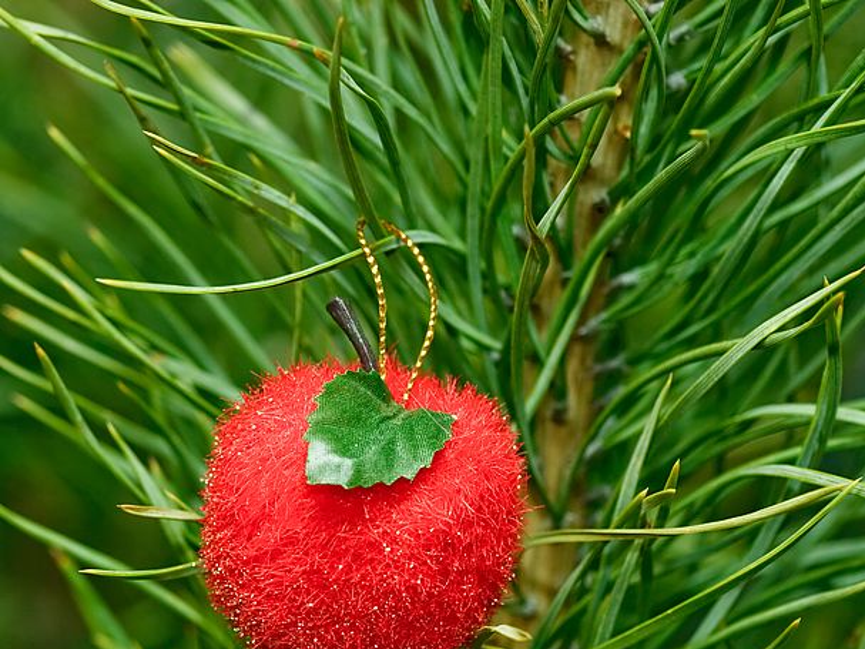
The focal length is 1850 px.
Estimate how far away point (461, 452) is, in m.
0.229
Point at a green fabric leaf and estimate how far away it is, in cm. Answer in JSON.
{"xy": [369, 434], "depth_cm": 22.4}
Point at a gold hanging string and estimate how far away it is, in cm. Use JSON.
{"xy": [384, 301], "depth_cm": 24.5}
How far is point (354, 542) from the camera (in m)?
0.222
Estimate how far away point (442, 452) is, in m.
0.228
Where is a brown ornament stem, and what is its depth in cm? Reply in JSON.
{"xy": [352, 331], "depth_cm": 23.5}
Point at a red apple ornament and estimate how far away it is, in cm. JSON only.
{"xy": [362, 537], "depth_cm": 22.2}
